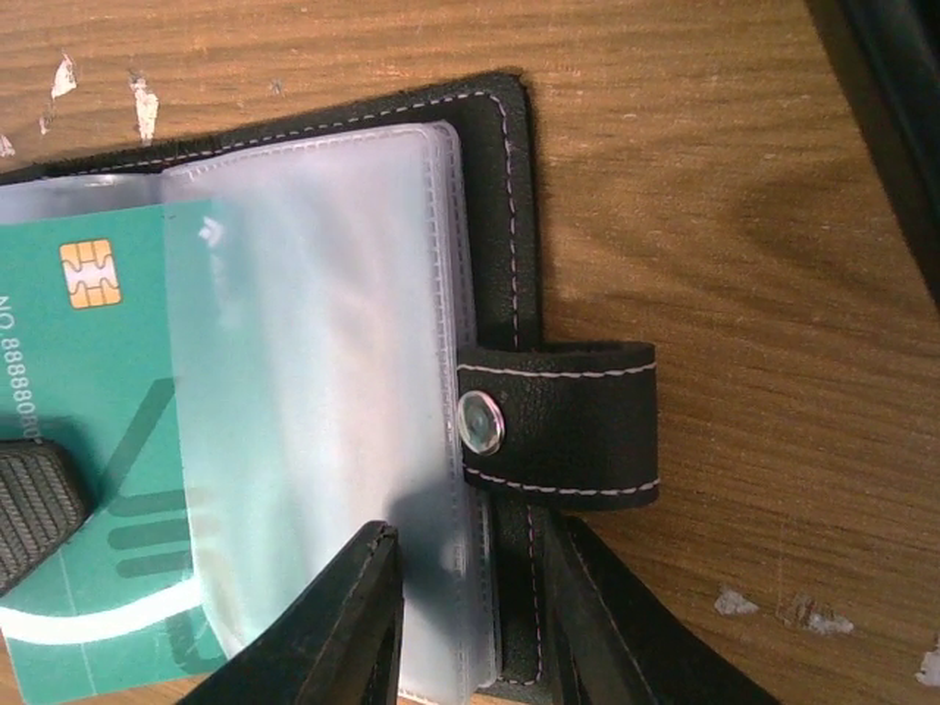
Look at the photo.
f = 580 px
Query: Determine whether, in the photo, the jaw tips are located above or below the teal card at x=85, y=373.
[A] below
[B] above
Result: A
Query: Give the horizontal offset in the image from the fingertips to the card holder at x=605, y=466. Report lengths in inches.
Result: 0.7 inches right
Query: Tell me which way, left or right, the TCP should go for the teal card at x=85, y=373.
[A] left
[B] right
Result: A
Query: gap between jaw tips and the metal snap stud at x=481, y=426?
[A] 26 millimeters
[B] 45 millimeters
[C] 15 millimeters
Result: A
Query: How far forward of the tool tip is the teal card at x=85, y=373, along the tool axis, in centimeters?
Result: 1.8 centimeters
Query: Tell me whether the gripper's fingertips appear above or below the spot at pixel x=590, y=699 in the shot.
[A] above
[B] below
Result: A
